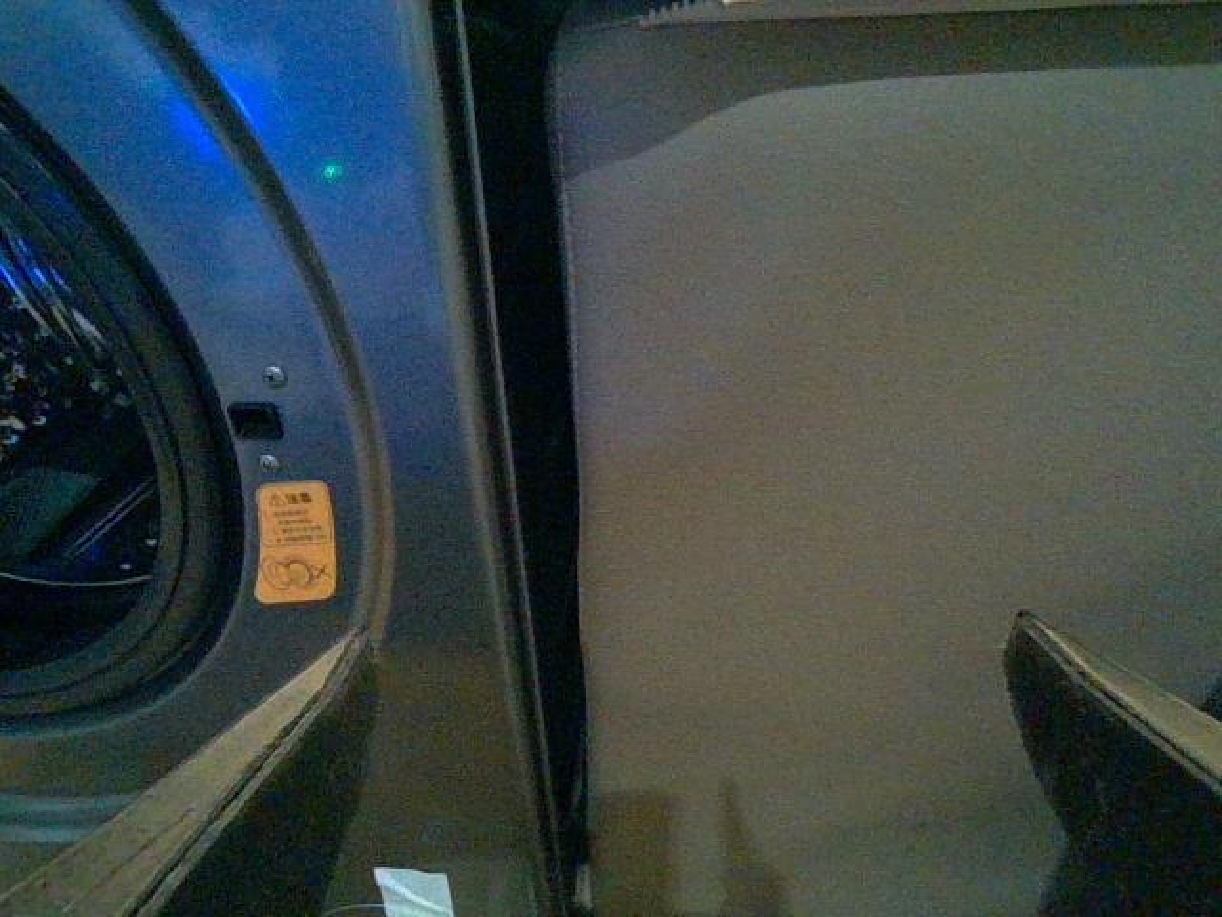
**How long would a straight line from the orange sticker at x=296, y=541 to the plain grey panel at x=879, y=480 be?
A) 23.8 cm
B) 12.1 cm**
A

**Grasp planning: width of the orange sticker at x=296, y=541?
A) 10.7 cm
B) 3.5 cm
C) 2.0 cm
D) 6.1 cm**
B

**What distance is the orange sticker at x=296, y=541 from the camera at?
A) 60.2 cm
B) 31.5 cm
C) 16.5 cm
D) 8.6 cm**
B

